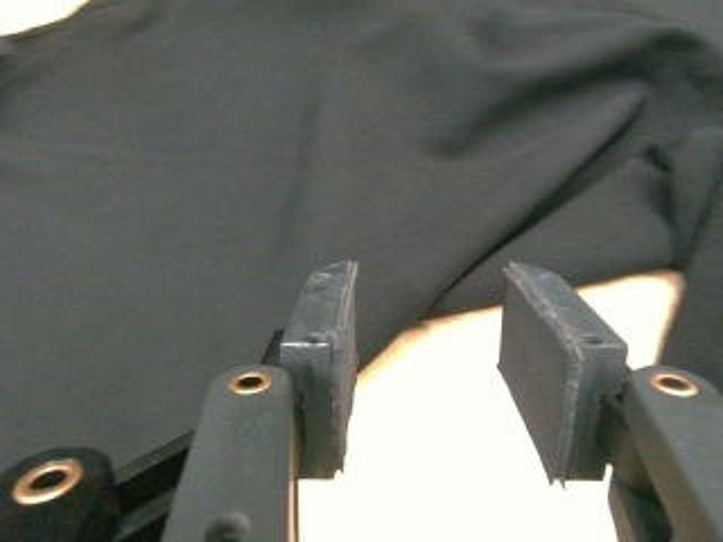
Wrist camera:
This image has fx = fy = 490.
Give me the depth of the spot at pixel (434, 439). Answer in millimetres. Write numbers in words.
=> one hundred thirty-three millimetres
Find out if the spot at pixel (256, 179) is farther than 100 millimetres from the camera
Write 1 for yes and 0 for no.
=> 1
Work out how far the spot at pixel (717, 23) is from the camera's viewpoint. Answer in millimetres. Write numbers in words.
=> one hundred ninety-two millimetres
What is the distance between the camera and the spot at pixel (683, 195), in millimetres? Write numbers in words.
=> one hundred fifty-five millimetres
camera to the spot at pixel (491, 418) longer than camera to the spot at pixel (645, 23)? Write 1 for yes and 0 for no.
=> 0
What's the depth to the spot at pixel (62, 342), in millimetres? Write numbers in words.
=> one hundred fifty-seven millimetres
